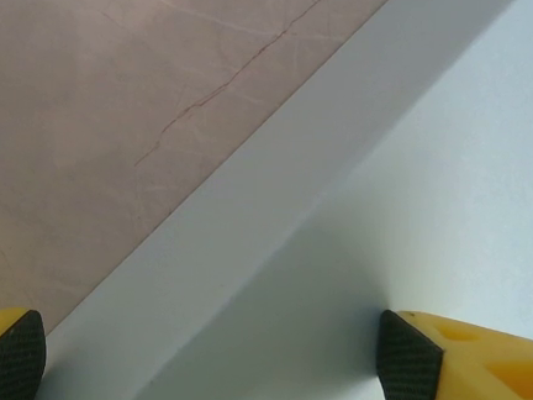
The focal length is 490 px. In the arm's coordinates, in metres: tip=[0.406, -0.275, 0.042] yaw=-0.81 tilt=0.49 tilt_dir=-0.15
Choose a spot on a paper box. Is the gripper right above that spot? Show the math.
Paper box: pixel (460, 162)
Where the gripper would land: (210, 334)
Offset right in the picture ≈ 0.044 m
Offset up in the picture ≈ 0.033 m
Picture right, in the arm's axes = (cos(yaw), sin(yaw)) = (cos(-0.81), sin(-0.81)) = (0.689, -0.724)
Picture up, in the arm's axes = (-sin(yaw), cos(yaw)) = (0.724, 0.689)
Move = offset right × picture right + offset up × picture up = 0.044 × (0.689, -0.724) + 0.033 × (0.724, 0.689) = (0.054, -0.009) m
Goal = tip + move = (0.406, -0.275) + (0.054, -0.009) = (0.460, -0.284) m
Length of the move = √(0.054² + (-0.009)²) = 0.055 m
Lined up (within 0.02 m)? 0.055 ≥ 0.02, so no
